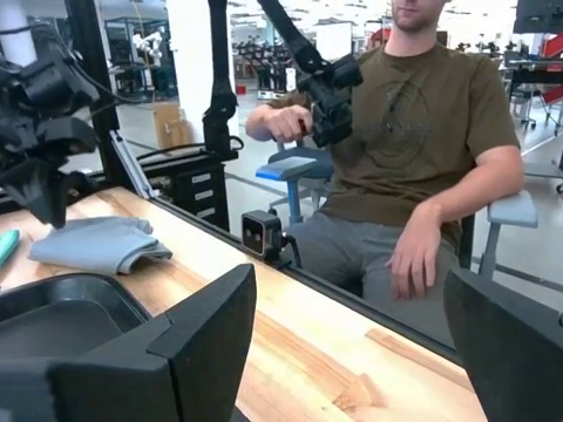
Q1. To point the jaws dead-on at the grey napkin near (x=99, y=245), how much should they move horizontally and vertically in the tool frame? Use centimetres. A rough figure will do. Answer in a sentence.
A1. It's 27 cm to the left and 13 cm down.

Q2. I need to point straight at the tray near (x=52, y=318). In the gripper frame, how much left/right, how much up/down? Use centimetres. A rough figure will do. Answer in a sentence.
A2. Aligning the claw with the tray near (x=52, y=318) in the gripper's own frame takes 27 cm to the left and 16 cm down.

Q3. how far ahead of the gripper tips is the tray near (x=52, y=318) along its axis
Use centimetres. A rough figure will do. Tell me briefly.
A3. About 21 cm.

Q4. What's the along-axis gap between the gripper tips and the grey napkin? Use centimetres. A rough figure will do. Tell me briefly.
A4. The grey napkin: 31 cm.

